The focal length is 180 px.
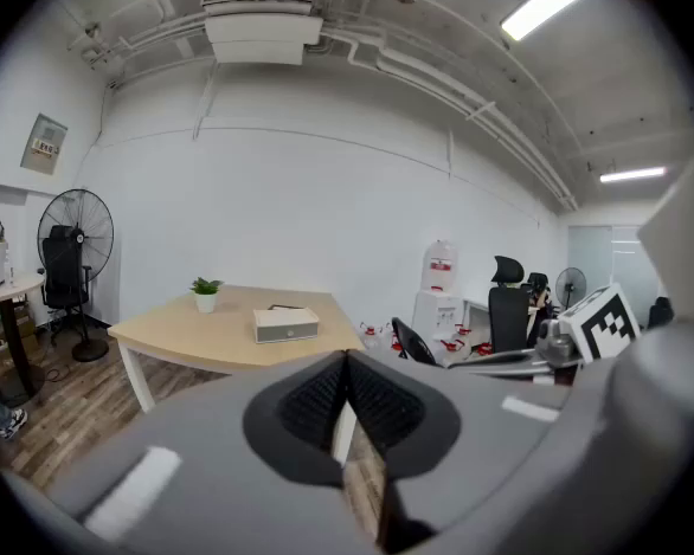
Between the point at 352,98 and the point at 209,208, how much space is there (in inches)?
67.14

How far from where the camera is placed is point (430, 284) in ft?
5.22

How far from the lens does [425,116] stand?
59.06 inches

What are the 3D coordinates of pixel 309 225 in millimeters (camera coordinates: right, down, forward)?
(-300, -420, 1380)

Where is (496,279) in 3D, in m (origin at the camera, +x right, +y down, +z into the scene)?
(0.981, 0.029, 0.988)

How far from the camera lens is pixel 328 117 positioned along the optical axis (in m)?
1.27

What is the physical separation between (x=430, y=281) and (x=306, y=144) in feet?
5.41

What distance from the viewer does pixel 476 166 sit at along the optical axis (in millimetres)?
1735

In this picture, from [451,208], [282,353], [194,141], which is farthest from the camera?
[451,208]

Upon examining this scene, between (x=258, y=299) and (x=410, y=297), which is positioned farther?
(x=410, y=297)

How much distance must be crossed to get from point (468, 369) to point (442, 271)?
1.53 meters

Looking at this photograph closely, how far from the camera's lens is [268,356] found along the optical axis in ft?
1.70

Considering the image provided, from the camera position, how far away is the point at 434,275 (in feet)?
5.11

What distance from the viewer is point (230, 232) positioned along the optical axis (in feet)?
4.04

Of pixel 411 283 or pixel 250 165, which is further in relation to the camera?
pixel 411 283

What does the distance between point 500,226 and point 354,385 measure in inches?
111.53

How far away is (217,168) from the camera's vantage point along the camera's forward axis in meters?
1.13

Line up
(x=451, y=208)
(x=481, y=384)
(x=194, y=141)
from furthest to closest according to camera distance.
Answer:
(x=451, y=208) → (x=194, y=141) → (x=481, y=384)

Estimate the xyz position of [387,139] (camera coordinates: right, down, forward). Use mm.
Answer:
(410, -1336, 1434)

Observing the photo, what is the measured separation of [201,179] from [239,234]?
0.62 meters

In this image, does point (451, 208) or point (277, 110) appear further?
point (451, 208)

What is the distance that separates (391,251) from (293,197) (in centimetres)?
97.0

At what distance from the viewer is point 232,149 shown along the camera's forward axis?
44.49 inches
